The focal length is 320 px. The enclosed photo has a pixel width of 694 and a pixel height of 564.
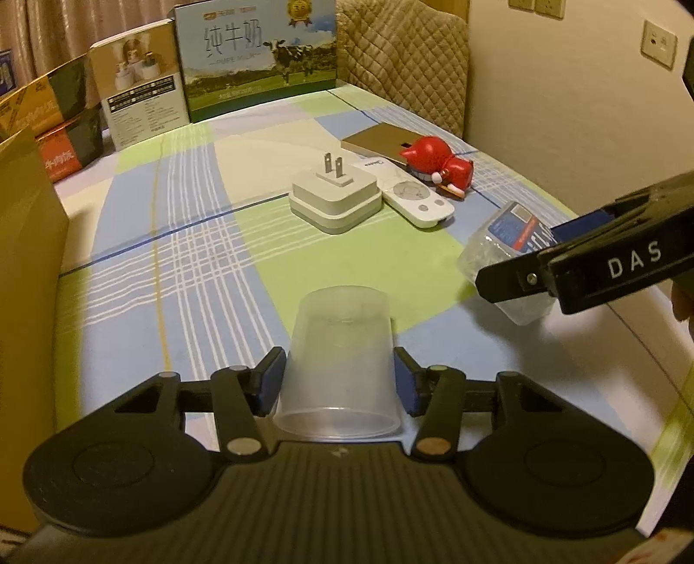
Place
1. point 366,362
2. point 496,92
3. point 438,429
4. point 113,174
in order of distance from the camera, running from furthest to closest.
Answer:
point 496,92 → point 113,174 → point 366,362 → point 438,429

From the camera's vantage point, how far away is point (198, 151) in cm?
36.2

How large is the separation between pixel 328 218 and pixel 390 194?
0.062 m

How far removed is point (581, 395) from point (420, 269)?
140mm

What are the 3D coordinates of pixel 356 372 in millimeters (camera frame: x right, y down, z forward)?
(7, 39, 127)

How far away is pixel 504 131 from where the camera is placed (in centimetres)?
77.1

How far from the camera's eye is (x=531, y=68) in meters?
0.597

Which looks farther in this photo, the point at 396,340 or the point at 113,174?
the point at 113,174

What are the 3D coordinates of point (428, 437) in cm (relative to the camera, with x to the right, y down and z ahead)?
(1.9, 3.6, 6.3)

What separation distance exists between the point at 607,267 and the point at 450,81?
84.3cm

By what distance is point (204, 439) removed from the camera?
0.135m

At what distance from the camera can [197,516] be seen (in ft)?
0.126

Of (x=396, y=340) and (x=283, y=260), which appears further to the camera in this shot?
(x=283, y=260)

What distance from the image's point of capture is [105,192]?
12.13 inches

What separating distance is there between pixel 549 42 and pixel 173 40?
0.805 meters

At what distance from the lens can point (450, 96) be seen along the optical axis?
2.425 ft

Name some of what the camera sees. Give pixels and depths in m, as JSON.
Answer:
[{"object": "frosted plastic cup", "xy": [338, 369], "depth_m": 0.127}]

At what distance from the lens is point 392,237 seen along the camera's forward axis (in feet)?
0.805
